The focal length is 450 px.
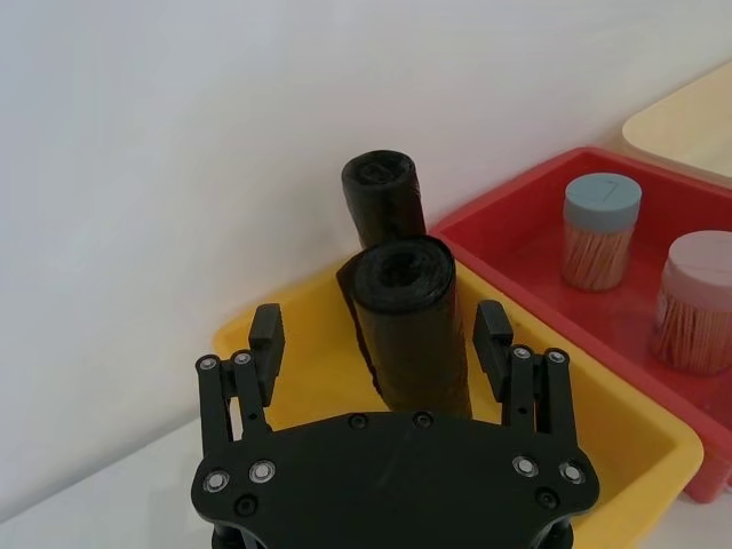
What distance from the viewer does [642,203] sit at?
14.52 inches

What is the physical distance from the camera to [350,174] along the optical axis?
264mm

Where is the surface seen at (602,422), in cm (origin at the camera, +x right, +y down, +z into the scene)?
(12.3, 7.6, 23.2)

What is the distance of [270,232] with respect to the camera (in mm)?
313

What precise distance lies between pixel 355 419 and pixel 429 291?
69mm

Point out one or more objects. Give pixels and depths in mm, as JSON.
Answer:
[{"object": "garbage bag", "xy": [403, 327], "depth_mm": 175}, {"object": "slimmer black roll", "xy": [384, 198], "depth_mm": 251}]

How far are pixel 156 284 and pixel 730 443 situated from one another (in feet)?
1.032

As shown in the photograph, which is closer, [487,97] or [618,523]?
[618,523]

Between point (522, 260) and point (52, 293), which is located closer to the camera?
point (52, 293)

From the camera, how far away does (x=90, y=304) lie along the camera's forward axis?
27.4 cm

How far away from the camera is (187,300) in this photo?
306 millimetres

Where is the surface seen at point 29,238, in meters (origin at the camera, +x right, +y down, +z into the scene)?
(-0.179, -0.020, 0.237)

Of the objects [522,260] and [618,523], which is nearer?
[618,523]

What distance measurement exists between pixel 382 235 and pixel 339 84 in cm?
9.9

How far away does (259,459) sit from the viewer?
10.9 centimetres

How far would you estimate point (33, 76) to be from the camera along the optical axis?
0.199 metres

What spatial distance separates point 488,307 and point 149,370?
0.839 ft

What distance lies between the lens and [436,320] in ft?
0.577
